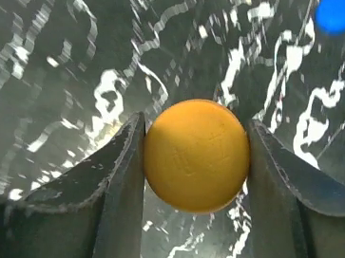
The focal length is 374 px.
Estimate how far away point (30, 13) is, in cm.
34.2
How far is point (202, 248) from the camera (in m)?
0.288
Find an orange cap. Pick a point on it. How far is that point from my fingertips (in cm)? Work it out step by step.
Where the fingertips would meet: at (200, 128), depth ≈ 14.9 cm
Orange cap: at (196, 166), depth ≈ 12.6 cm
Forward = object depth - fingertip depth = 12.6 - 14.9 = -2.3 cm
Right of the fingertips ≈ -0.1 cm
Down from the fingertips ≈ 1.0 cm
Straight-line distance = sqrt(forward^2 + right^2 + down^2) = sqrt((-2.3)^2 + (-0.1)^2 + 1.0^2) = 2.5 cm
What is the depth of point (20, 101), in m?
0.326
